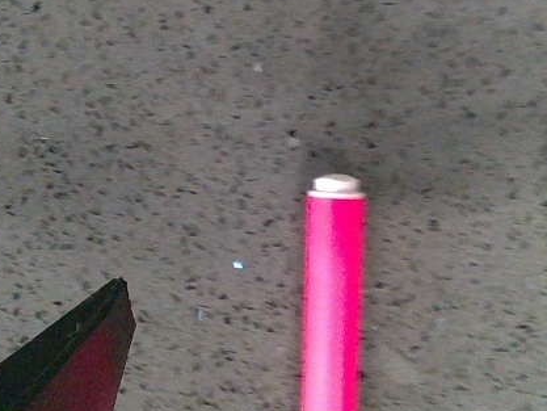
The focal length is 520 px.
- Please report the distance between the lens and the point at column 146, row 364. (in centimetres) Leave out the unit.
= 15.1
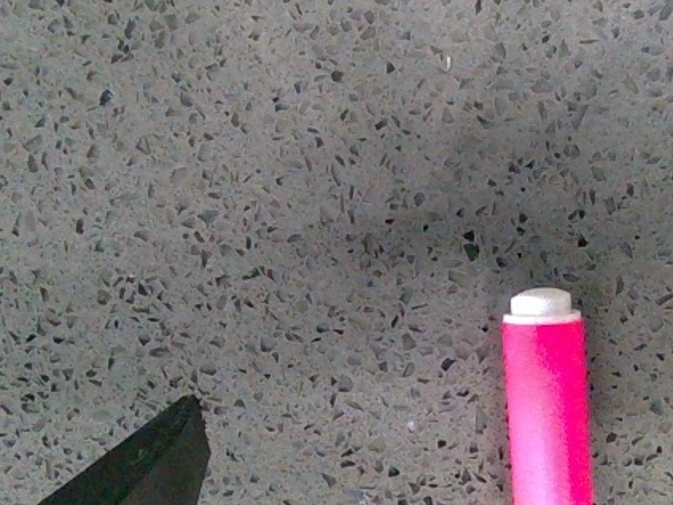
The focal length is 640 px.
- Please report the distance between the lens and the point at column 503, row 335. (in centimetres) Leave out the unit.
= 11.9
